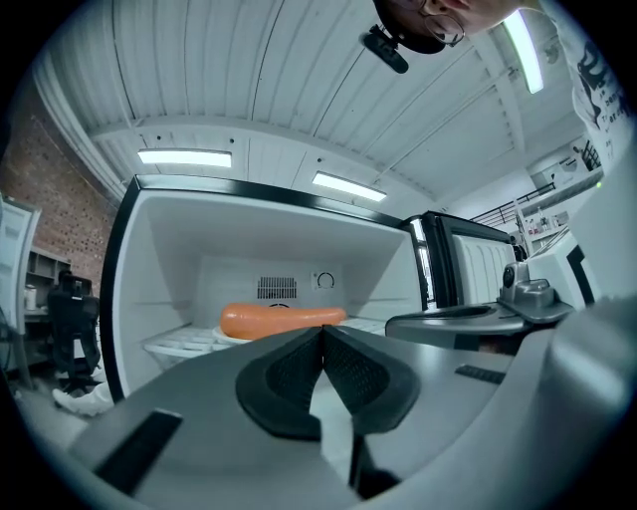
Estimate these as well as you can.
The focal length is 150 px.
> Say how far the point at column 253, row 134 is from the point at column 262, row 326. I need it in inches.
about 67.3 in
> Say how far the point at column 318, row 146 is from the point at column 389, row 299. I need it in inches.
about 66.9 in
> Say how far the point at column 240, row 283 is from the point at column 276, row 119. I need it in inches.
about 68.0 in
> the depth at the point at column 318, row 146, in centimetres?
about 141.0 cm
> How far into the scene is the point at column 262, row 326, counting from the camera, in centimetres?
about 15.7 cm
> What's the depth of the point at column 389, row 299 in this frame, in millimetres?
about 242 mm
